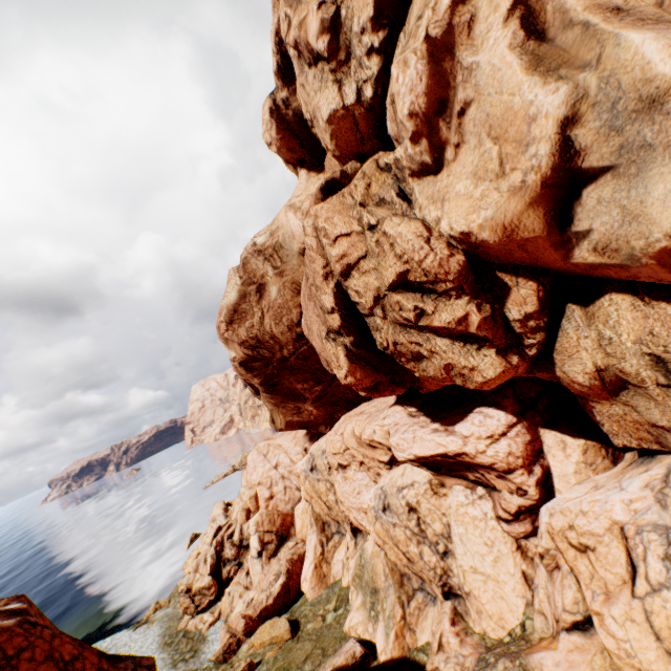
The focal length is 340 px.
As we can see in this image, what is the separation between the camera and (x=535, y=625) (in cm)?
1031

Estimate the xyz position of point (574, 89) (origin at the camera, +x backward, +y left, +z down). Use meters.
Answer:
(-5.88, -4.18, -4.31)

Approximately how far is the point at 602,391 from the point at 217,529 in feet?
122

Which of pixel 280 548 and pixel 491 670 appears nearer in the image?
pixel 491 670

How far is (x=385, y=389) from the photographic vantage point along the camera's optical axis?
45.0ft

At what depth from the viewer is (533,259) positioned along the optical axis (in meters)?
8.16

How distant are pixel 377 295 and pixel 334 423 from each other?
18.9m

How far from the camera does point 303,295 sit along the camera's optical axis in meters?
18.0

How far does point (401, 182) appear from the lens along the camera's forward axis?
1111 cm

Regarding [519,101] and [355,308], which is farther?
[355,308]

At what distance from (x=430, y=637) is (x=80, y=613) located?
4816cm

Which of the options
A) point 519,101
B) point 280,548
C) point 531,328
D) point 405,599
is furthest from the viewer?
point 280,548

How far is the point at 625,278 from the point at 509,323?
2.66 meters

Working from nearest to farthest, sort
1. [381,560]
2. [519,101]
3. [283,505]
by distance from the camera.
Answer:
[519,101] < [381,560] < [283,505]

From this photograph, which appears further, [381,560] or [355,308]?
[381,560]

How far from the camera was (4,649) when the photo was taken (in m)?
8.23

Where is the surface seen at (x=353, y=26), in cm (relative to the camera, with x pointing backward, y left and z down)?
(-1152, -63, -1061)

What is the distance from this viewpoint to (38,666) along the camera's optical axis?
8164 mm

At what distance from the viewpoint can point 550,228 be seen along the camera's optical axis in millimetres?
6973

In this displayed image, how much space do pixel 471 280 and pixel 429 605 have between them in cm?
1767

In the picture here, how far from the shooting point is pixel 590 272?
25.3ft

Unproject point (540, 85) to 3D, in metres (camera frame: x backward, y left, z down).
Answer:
(-6.21, -3.80, -4.63)

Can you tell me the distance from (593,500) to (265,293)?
63.3 ft
